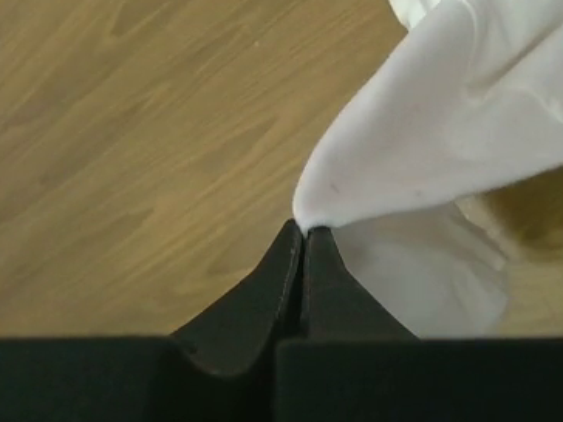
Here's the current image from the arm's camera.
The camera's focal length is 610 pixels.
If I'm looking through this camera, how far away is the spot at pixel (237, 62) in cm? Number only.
41.3

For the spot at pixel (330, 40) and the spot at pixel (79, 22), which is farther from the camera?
spot at pixel (79, 22)

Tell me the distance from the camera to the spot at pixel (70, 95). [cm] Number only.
53.0

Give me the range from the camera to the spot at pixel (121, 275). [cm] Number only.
49.6

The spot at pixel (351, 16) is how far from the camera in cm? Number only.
35.6

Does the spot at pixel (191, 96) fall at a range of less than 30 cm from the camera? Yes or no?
No.

